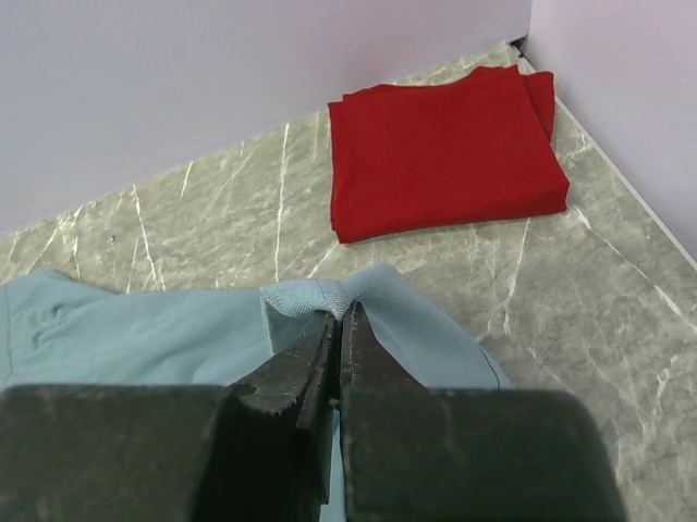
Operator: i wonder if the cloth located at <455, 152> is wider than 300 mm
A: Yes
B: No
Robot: B
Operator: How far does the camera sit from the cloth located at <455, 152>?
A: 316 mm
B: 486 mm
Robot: B
